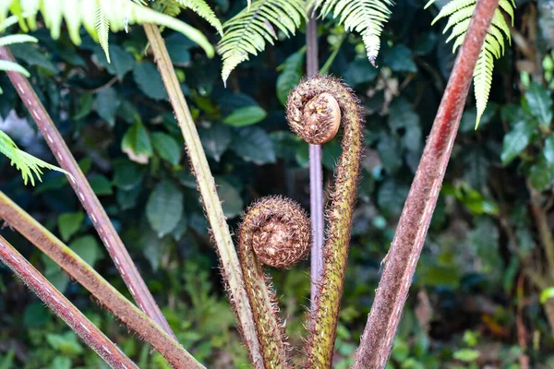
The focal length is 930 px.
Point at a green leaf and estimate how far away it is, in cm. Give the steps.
Pixel: (164, 208)
Endpoints: (160, 237), (168, 181)
Apparent size = √((168 − 160)² + (237 − 181)²) = 57 px
Actual size ≈ 7.9 cm
Depth = focal length × actual size ÷ apparent size = 930 × 7.9 ÷ 57 = 128.9 cm
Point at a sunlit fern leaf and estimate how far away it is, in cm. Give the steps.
Pixel: (102, 31)
Endpoints: (99, 7), (108, 62)
Apparent size = √((108 − 99)² + (62 − 7)²) = 56 px
Actual size ≈ 4.8 cm
Depth = focal length × actual size ÷ apparent size = 930 × 4.8 ÷ 56 = 79.7 cm
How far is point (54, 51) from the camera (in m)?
1.213
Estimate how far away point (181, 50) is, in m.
1.168
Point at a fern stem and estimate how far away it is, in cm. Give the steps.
Pixel: (314, 167)
Endpoints: (311, 9), (314, 308)
Apparent size = √((314 − 311)² + (308 − 9)²) = 299 px
Actual size ≈ 31.1 cm
Depth = focal length × actual size ÷ apparent size = 930 × 31.1 ÷ 299 = 96.7 cm
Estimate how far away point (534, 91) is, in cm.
117.9
